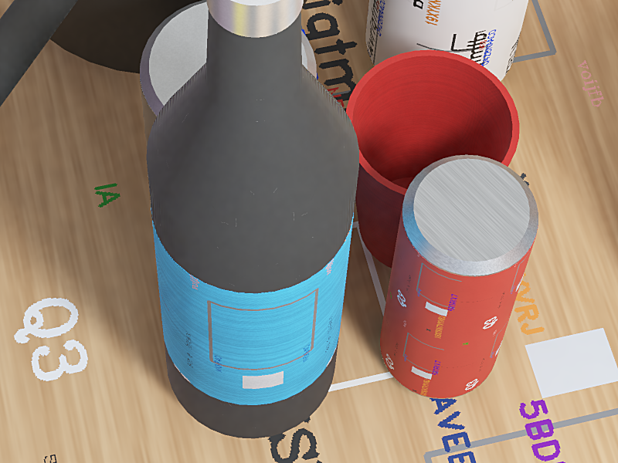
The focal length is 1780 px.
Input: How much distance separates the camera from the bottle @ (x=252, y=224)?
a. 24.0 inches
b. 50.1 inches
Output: a
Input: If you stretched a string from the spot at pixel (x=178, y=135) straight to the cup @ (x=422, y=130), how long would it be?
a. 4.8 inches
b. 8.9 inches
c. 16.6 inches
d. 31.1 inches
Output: b
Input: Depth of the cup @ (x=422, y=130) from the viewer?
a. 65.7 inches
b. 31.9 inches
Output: b
